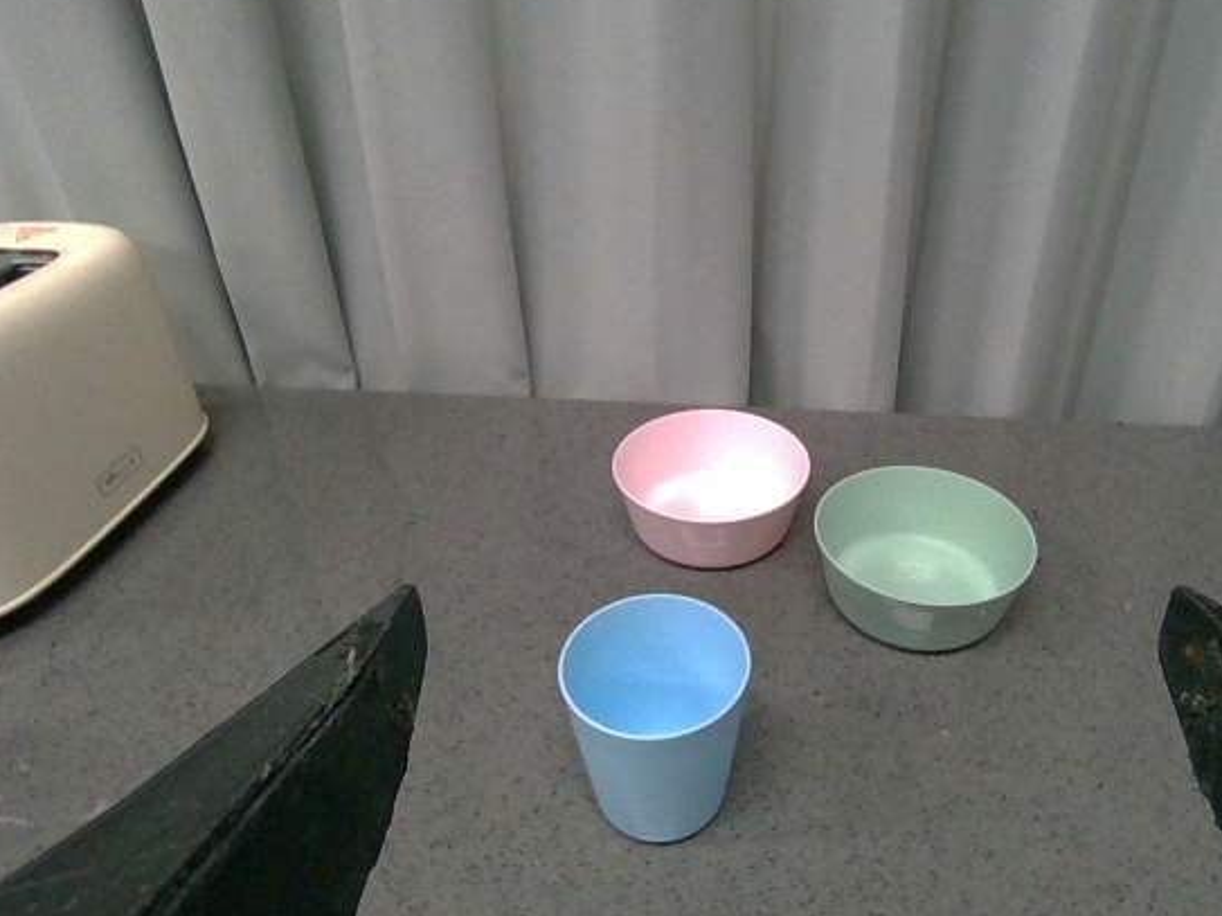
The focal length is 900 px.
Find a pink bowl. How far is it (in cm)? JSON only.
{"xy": [710, 487], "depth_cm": 60.0}
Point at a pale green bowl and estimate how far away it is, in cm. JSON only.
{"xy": [926, 550], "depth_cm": 54.0}
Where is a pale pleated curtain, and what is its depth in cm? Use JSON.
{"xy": [653, 104], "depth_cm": 56.7}
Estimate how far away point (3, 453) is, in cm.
47.8
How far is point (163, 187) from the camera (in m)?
0.63
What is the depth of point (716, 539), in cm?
51.5
